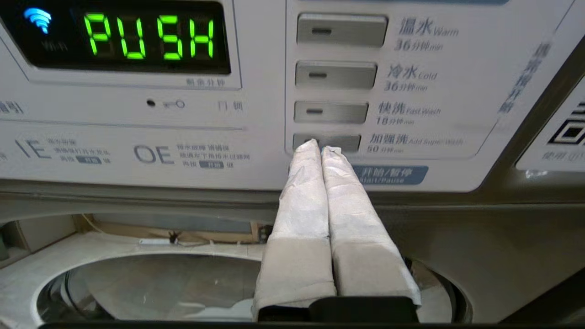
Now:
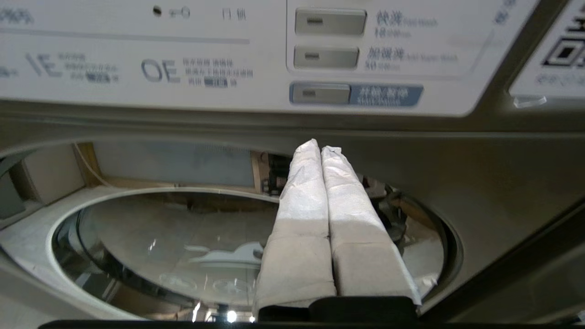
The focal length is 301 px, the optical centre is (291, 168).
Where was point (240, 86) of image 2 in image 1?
[236, 167]
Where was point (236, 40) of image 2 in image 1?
[232, 128]
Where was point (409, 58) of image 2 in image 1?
[412, 143]
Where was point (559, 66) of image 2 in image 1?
[566, 144]
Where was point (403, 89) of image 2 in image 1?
[408, 170]
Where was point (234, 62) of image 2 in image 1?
[230, 147]
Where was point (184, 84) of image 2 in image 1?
[178, 166]
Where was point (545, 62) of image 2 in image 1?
[552, 140]
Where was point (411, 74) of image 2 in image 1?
[414, 155]
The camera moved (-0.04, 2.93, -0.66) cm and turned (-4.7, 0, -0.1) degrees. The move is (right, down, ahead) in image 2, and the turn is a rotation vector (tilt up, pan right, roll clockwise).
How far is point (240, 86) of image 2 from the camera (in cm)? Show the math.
Same point in image 1: (236, 167)
Lens distortion: small
Without the rotation = (236, 167) rotated by (4.7, 0, 0.1) degrees = (236, 142)
Shift in y = 142 - 86 = 56 px
Pixels from centre = 142 - 168 = -26 px
Depth = (focal length * move down - pixels from centre * move ahead) / shift = (301 * 2.93 - (-26) * (-0.66)) / 56 = (881.93 - 17.16) / 56 = 864.77 / 56 = 15.4 cm
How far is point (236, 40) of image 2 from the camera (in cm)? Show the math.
Same point in image 1: (232, 128)
Lens distortion: small
Without the rotation = (232, 128) rotated by (4.7, 0, 0.1) degrees = (231, 102)
Shift in y = 102 - 40 = 62 px
Pixels from centre = 102 - 168 = -66 px
Depth = (focal length * move down - pixels from centre * move ahead) / shift = (301 * 2.93 - (-66) * (-0.66)) / 62 = (881.93 - 43.56) / 62 = 838.37 / 62 = 13.5 cm
